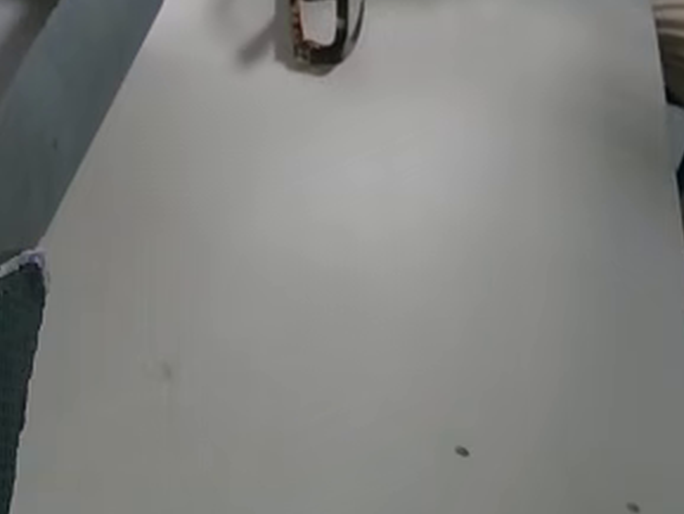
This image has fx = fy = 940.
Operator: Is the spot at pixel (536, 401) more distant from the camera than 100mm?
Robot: yes
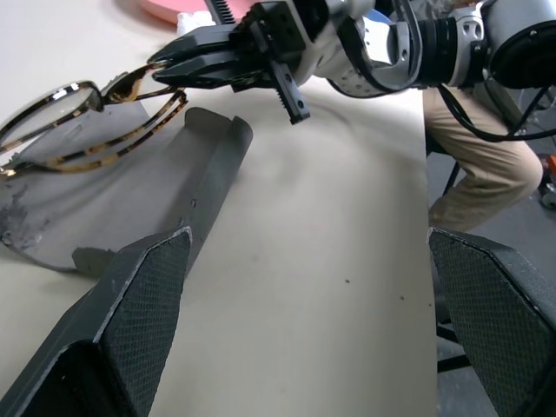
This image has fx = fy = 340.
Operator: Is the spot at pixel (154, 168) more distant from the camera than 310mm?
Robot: no
